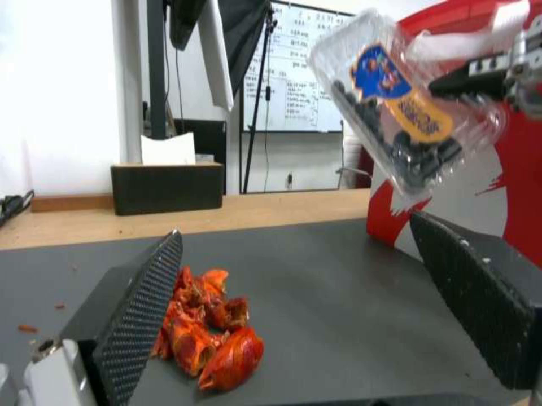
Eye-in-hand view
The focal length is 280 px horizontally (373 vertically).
> Give me the range from the camera to point (443, 171).
A: 51.9 cm
B: 25.3 cm
C: 12.3 cm
B
> Give me the range from the camera to point (328, 141).
A: 302.0 cm
B: 575.8 cm
A
> Give me the range from the camera to point (3, 331).
A: 25.7 cm
B: 53.3 cm
C: 228.7 cm
D: 110.4 cm
A
> Give me the range from the camera to point (81, 246).
A: 129.6 cm
B: 42.1 cm
C: 73.9 cm
D: 24.0 cm
B
> Give me the range from the camera to point (276, 93).
A: 250.9 cm
B: 154.1 cm
C: 94.7 cm
A
> Give me the range from the camera to point (258, 17).
A: 126.5 cm
B: 73.1 cm
C: 42.2 cm
A
> Depth of point (530, 151) from the viewer?
A: 30.8 cm
B: 15.9 cm
A
